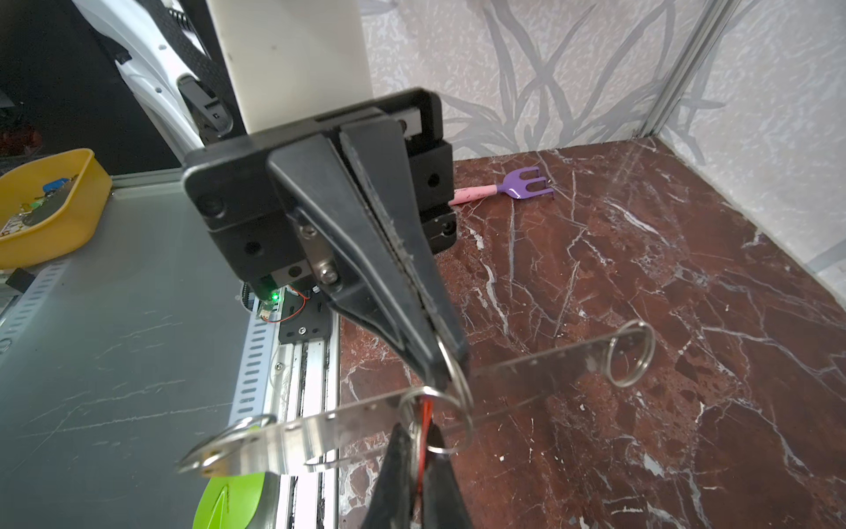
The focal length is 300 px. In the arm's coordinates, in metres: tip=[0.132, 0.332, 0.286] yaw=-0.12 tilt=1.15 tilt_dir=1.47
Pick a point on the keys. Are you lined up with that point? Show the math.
Keys: at (425, 411)
Going straight down, the gripper lands at: (418, 499)
Offset right in the picture ~ 0.006 m
Offset up in the picture ~ 0.004 m
Picture right, in the arm's axes = (cos(yaw), sin(yaw)) = (cos(-0.12), sin(-0.12)) = (0.993, -0.120)
Picture up, in the arm's axes = (-sin(yaw), cos(yaw)) = (0.120, 0.993)
Move = offset right * picture right + offset up * picture up = 0.006 * (0.993, -0.120) + 0.004 * (0.120, 0.993) = (0.006, 0.003) m
Target = tip + move = (0.132, 0.332) + (0.006, 0.003) = (0.138, 0.335) m
Distance to move = sqrt(0.006**2 + 0.003**2) = 0.007 m
Lined up (within 0.02 m)? 0.007 < 0.02, so yes
